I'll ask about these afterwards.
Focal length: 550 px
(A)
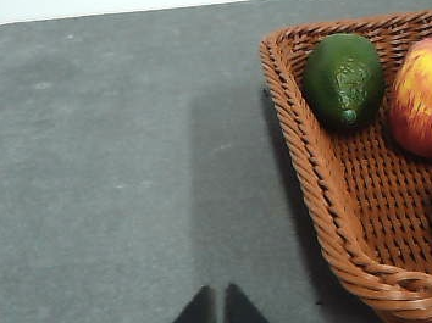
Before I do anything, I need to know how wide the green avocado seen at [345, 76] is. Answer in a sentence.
From the image, the width of the green avocado seen at [345, 76] is estimated at 0.054m.

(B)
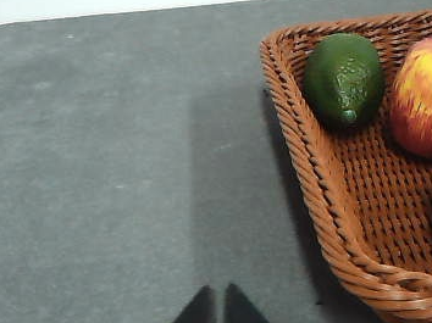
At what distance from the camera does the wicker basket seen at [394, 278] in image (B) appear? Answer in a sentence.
The z-distance from the camera to the wicker basket seen at [394, 278] in image (B) is 0.201m.

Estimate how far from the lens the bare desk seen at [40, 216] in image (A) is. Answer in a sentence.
The scene depth at the bare desk seen at [40, 216] in image (A) is 0.352m.

